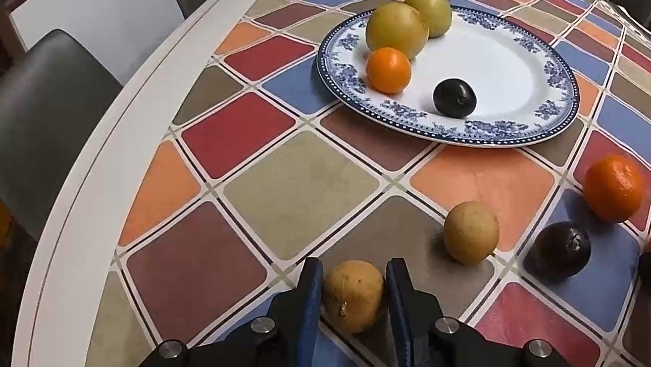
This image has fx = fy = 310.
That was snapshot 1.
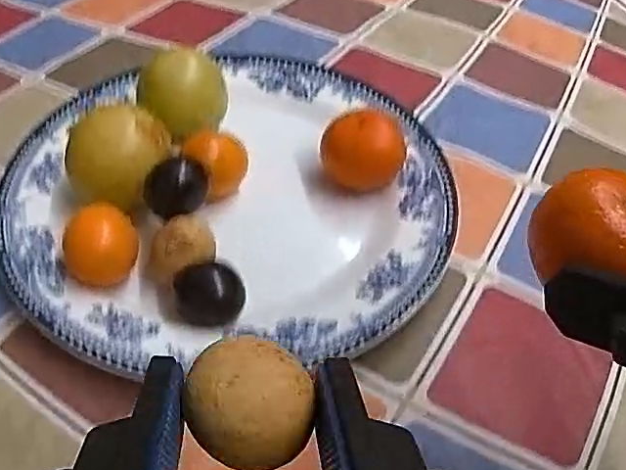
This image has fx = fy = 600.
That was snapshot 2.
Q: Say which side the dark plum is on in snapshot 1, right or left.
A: Right.
